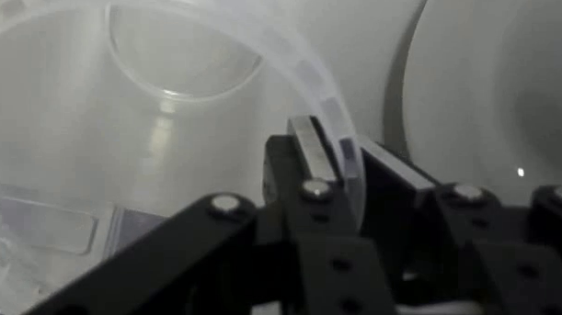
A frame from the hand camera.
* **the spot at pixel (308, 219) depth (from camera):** 0.123m
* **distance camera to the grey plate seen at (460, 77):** 0.283m
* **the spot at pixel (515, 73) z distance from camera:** 0.294m
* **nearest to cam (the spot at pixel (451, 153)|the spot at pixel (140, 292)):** The spot at pixel (140, 292)
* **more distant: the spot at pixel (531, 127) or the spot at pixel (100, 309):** The spot at pixel (531, 127)
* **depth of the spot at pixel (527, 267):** 0.105m
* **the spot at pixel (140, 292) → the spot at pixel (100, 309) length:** 0.007m
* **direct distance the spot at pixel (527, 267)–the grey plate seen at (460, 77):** 0.189m
